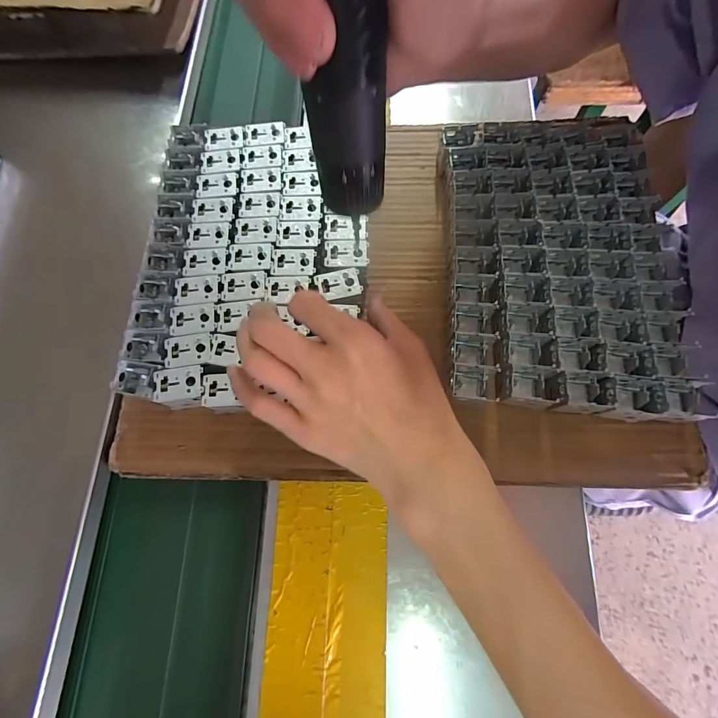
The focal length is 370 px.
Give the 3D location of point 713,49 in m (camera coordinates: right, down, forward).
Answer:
(0.228, -0.199, 0.236)

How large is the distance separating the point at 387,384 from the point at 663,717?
195 millimetres

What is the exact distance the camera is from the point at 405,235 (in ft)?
1.021

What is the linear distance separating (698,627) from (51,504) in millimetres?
1293

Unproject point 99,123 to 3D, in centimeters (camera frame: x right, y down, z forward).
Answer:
(-26.4, -24.0, 37.5)

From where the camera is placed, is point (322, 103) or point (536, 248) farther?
point (536, 248)

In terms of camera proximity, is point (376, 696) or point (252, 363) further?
point (376, 696)

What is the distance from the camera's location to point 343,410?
0.641 feet

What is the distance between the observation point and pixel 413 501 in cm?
19.7

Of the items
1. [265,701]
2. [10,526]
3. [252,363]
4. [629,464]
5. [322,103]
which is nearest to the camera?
[322,103]

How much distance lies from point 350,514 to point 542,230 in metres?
0.256

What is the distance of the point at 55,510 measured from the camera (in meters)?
0.428

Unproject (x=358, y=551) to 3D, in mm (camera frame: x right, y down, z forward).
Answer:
(0, 136, 260)

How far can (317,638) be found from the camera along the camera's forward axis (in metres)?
0.243

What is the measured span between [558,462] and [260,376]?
0.210 metres

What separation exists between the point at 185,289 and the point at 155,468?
5.14 inches

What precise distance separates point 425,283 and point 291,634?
268mm

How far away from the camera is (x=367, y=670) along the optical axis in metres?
0.238

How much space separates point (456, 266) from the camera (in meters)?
0.278

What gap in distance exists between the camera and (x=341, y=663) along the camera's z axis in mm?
241

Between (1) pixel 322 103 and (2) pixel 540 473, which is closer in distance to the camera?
(1) pixel 322 103

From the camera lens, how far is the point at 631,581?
0.868 meters

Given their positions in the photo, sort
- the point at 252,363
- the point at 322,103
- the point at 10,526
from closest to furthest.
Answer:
the point at 322,103 → the point at 252,363 → the point at 10,526
